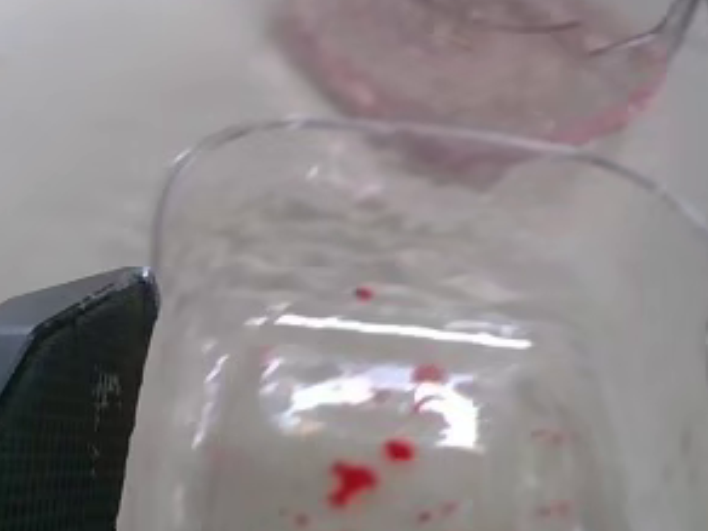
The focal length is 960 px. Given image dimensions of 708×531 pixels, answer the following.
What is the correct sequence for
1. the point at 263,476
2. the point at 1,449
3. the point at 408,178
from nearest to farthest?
the point at 1,449 → the point at 263,476 → the point at 408,178

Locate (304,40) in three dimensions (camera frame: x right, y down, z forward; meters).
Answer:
(-0.021, -0.099, 0.418)

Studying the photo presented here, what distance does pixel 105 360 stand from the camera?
0.09m

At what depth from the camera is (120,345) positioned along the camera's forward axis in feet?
0.30

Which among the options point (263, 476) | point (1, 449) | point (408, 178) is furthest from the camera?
point (408, 178)

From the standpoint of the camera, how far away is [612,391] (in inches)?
12.28

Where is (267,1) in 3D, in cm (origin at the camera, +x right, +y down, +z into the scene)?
(-3.9, -12.1, 43.6)

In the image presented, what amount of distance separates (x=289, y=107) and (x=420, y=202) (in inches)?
2.75

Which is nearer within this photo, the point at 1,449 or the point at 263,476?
the point at 1,449

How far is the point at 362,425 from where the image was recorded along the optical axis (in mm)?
289

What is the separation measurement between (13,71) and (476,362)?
0.22 metres

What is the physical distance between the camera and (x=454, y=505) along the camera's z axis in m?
0.28

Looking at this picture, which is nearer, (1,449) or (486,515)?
(1,449)

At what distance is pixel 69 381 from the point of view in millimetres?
80

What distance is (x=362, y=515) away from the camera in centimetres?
26.8

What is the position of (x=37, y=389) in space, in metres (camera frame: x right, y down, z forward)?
(-0.024, 0.009, 0.074)

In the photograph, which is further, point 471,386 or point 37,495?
point 471,386

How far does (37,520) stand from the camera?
73 millimetres

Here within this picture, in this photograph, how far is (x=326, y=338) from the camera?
0.31 metres

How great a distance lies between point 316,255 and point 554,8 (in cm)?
19.7

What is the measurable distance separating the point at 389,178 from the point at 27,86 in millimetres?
147

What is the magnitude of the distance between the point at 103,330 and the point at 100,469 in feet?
0.04

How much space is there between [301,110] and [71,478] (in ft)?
1.04
